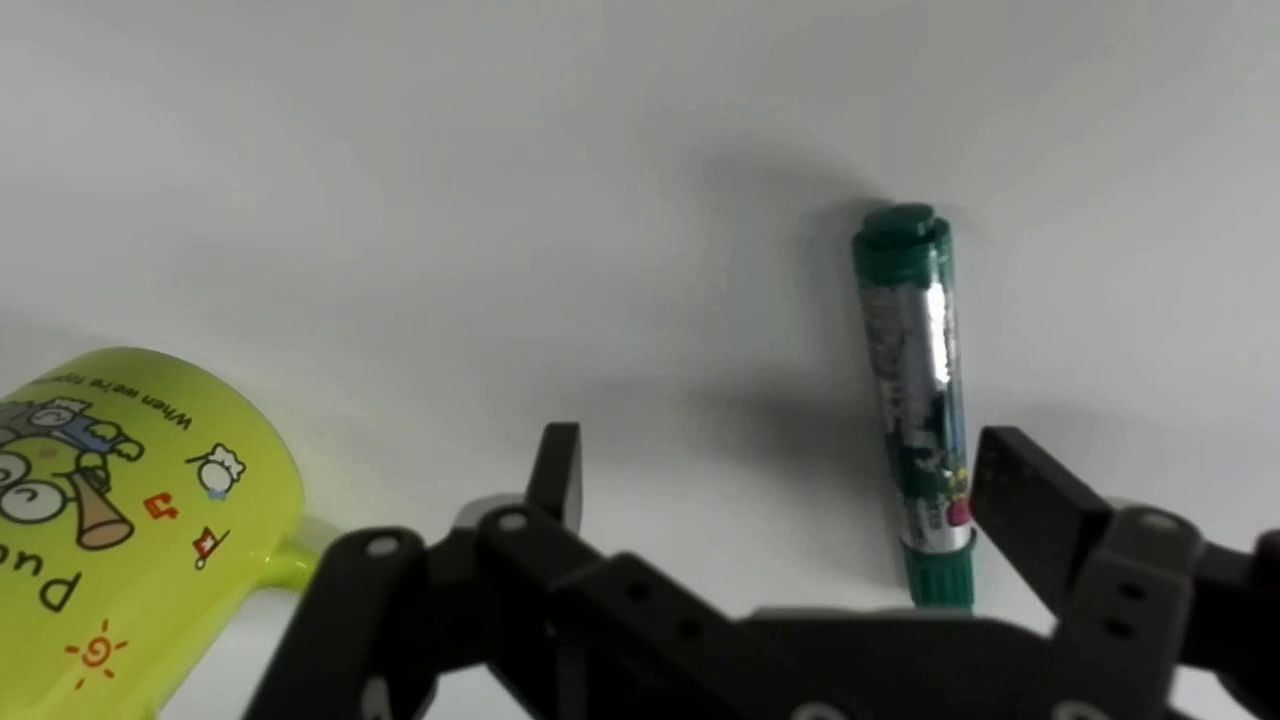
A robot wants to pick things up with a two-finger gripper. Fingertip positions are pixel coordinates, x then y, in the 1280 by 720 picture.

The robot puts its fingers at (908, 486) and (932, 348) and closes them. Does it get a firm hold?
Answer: No

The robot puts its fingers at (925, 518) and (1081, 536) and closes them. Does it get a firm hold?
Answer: No

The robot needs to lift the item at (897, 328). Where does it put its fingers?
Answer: [[835, 434], [1009, 406]]

